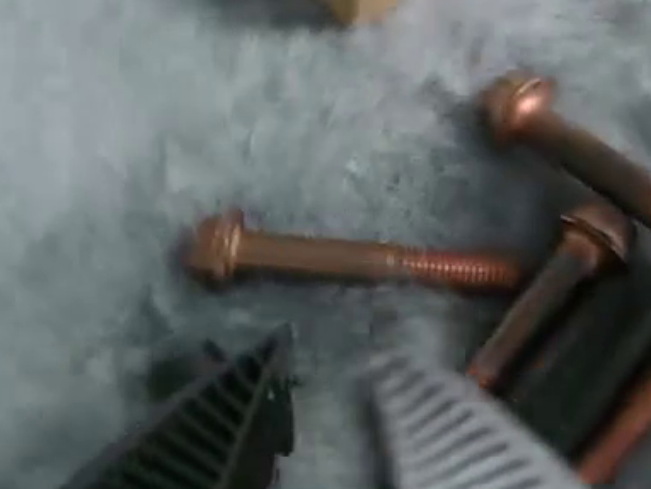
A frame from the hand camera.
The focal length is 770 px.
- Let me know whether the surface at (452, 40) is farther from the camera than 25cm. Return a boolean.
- false
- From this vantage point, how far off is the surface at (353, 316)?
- Estimated at 17.7cm.
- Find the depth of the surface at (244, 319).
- The depth is 18.0cm.
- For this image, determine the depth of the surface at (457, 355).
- The surface at (457, 355) sits about 17.2cm away.
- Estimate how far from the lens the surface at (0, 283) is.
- The depth is 19.0cm.
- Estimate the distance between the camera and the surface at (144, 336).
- Roughly 18.1cm.
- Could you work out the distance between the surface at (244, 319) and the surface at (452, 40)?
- Around 9.1cm.
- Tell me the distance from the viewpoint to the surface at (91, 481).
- Maybe 8.9cm.
